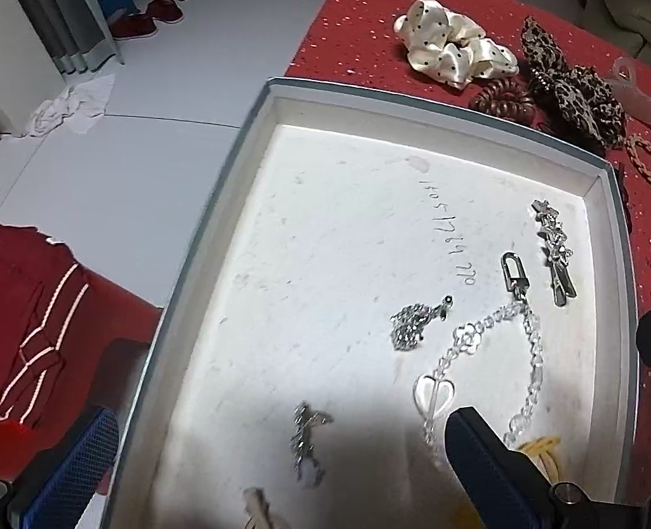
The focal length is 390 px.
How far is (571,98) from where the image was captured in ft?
0.69

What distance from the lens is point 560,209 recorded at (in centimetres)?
20.5

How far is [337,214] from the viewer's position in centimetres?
19.9

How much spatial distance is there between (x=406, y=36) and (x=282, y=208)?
0.527 feet

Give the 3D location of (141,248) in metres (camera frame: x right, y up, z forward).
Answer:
(-0.421, 0.042, 0.835)

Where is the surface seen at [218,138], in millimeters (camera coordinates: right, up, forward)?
(-276, 338, 974)

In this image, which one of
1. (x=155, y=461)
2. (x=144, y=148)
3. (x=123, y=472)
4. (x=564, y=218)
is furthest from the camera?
(x=144, y=148)

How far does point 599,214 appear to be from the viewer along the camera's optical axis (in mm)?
189

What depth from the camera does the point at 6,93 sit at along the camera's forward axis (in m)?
0.87

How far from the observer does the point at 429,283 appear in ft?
0.60

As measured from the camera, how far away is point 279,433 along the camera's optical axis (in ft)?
0.50

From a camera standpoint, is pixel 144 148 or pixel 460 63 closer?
pixel 460 63

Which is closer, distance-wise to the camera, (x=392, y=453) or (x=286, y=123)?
(x=392, y=453)

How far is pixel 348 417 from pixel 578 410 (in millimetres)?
119

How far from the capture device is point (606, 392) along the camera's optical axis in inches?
5.92

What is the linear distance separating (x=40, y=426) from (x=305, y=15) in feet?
4.85

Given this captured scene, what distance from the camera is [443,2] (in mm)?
324

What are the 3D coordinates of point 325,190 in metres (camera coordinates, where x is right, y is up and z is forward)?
(0.000, 0.039, 0.205)

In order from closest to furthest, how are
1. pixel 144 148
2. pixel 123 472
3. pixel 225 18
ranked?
1. pixel 123 472
2. pixel 144 148
3. pixel 225 18

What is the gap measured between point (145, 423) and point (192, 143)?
3.149 ft

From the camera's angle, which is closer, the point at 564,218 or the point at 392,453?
the point at 392,453

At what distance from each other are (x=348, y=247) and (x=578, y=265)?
133 millimetres

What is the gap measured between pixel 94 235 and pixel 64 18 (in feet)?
2.69
